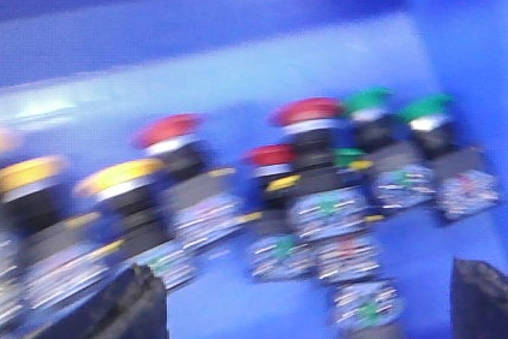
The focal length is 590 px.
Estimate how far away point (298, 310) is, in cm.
34.3
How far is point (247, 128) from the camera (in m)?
0.371
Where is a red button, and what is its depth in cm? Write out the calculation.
Pixel: (316, 108)
Edge pixels: (272, 116), (339, 105)
Span in the image = √((339 − 272)² + (116 − 105)²) = 68 px
Physical span ≈ 3.8 cm
Depth = focal length × physical span / span in the image = 590 × 3.8 / 68 = 33.0 cm
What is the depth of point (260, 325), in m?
0.338
